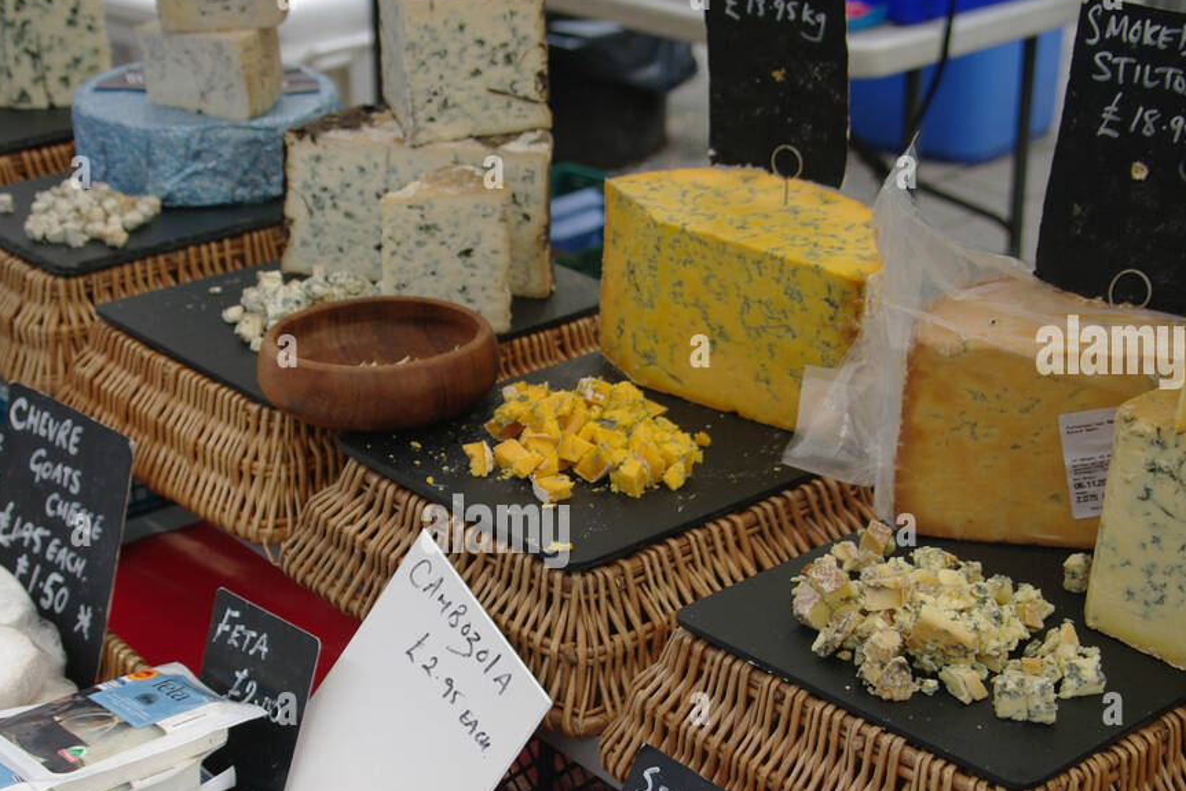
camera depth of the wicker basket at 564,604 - 1.7 m.
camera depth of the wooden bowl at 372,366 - 1.9 m.
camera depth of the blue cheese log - 2.4 m.
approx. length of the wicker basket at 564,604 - 0.4 m.
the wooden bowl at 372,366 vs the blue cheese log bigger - The blue cheese log.
